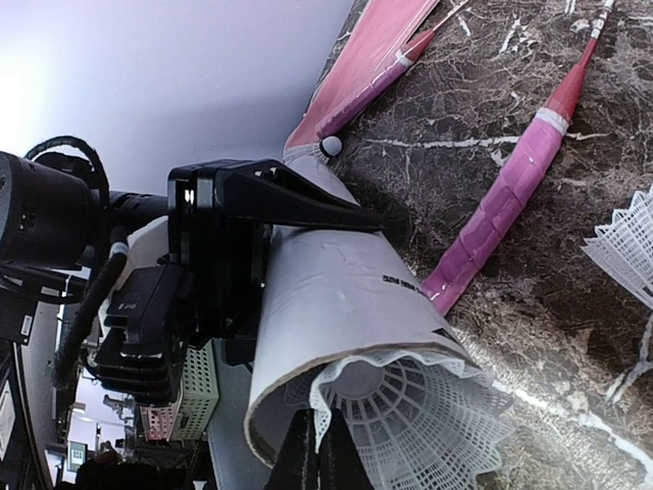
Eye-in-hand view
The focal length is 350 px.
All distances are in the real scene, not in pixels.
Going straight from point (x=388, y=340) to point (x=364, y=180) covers 13 in.
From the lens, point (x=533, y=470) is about 6 in away.
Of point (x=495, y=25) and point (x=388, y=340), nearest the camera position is point (x=388, y=340).
